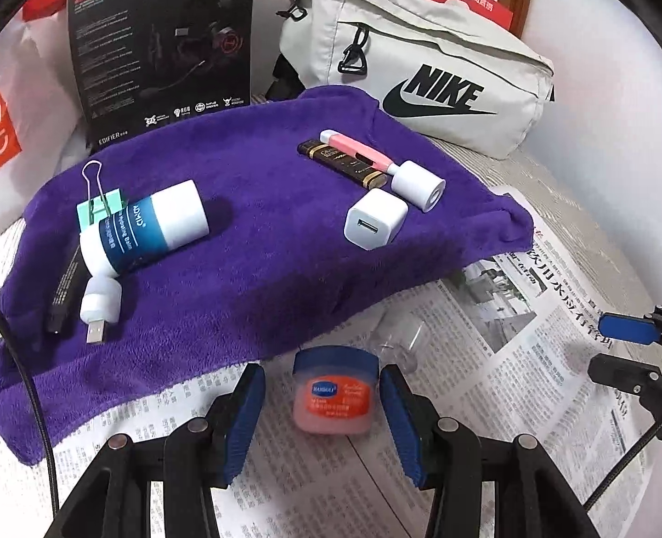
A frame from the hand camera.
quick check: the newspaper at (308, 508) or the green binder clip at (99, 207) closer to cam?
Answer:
the newspaper
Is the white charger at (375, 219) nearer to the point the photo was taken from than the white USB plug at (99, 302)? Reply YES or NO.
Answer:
NO
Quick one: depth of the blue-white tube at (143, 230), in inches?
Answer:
approx. 4.9 in
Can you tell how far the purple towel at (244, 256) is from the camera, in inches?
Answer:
approx. 6.2 in
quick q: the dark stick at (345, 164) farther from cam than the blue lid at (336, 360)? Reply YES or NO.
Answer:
YES
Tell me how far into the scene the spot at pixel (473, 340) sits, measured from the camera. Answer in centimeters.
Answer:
approx. 14.6 cm
